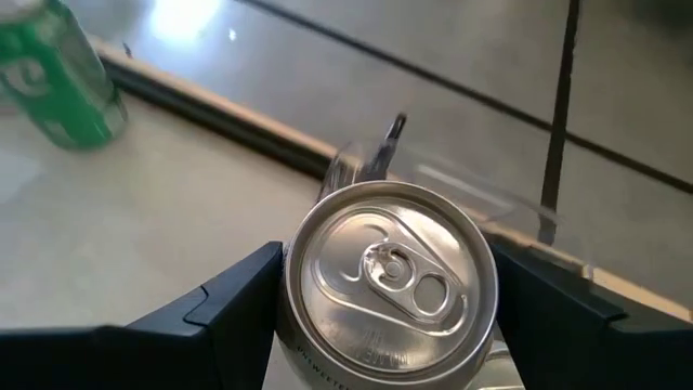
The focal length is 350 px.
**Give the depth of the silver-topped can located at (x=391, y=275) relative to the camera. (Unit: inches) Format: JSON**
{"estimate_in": 3.6}

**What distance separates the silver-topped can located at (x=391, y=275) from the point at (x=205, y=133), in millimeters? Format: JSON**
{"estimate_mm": 305}

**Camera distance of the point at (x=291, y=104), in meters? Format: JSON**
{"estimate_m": 1.147}

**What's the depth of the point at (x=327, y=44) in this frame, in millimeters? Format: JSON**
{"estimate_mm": 1345}

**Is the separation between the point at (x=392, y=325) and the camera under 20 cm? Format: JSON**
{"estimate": true}

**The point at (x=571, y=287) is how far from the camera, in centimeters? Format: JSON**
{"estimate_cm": 7.1}

